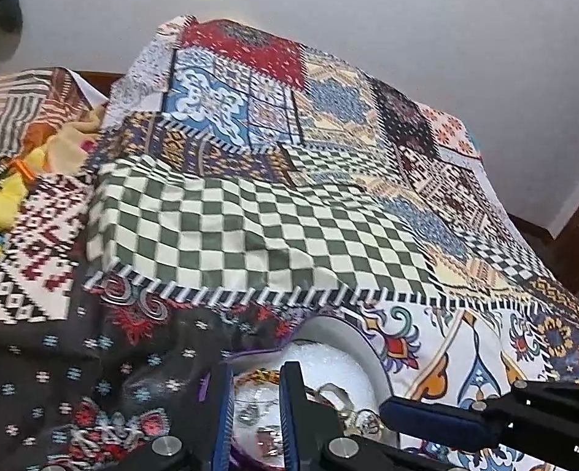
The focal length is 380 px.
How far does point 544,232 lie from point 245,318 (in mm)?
2518

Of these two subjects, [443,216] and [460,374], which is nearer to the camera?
[460,374]

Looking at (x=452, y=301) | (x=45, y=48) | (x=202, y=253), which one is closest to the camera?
(x=202, y=253)

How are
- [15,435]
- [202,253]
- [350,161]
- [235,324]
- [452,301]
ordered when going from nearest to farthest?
[15,435] → [235,324] → [202,253] → [452,301] → [350,161]

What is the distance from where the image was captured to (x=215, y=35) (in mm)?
612

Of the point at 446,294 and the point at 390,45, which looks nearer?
the point at 446,294

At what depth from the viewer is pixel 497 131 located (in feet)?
5.346

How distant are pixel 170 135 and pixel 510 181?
6.474 feet

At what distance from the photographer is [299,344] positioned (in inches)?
7.55

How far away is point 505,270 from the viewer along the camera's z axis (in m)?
0.417

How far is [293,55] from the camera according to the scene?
0.702 meters

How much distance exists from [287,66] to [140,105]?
0.312 metres

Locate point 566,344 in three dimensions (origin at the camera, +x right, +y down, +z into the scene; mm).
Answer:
(266, 92, 276)

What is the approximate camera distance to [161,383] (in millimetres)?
171

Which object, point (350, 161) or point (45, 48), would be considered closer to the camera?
point (350, 161)

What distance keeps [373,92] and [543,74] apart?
136.4cm

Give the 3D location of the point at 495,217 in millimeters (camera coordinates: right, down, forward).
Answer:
(395, -44, 647)

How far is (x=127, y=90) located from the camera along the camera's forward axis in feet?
1.634

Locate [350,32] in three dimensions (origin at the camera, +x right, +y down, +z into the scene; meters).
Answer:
(0.246, -0.794, 1.315)

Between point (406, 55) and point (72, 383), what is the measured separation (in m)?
1.592

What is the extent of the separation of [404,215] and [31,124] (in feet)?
2.500

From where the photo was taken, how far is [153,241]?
0.228 meters

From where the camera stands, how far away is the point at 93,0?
109.1cm
